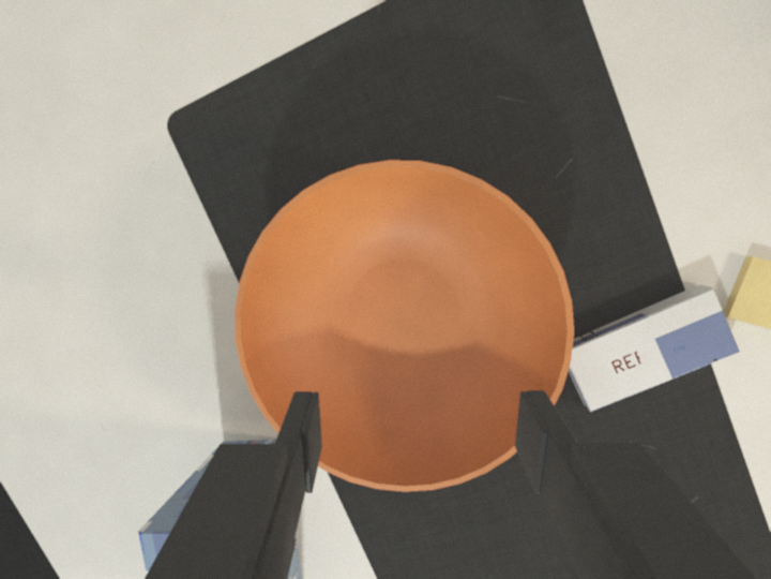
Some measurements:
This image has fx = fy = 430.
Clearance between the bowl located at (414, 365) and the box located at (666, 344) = 2.4 cm
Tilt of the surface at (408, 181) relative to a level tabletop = 63 degrees
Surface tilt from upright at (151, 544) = 90 degrees
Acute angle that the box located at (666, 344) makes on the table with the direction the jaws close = 26 degrees
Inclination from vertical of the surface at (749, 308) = 90 degrees
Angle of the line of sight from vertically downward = 11 degrees
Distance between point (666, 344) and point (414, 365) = 13.5 cm
